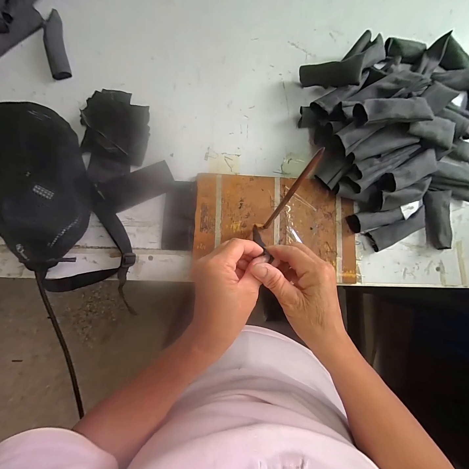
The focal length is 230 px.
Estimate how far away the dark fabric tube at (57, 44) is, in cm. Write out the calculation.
Edge pixels: (52, 9), (65, 79)
Real size ≈ 12.8 cm
Apparent size = √((65 − 52)² + (79 − 9)²) = 71 px
Distance from the camera = focal length × real size ÷ apparent size = 230 × 12.8 ÷ 71 = 41.5 cm
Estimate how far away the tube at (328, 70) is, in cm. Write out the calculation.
Edge pixels: (299, 81), (361, 68)
Real size ≈ 11.0 cm
Apparent size = √((361 − 299)² + (81 − 68)²) = 63 px
Distance from the camera = focal length × real size ÷ apparent size = 230 × 11.0 ÷ 63 = 40.2 cm
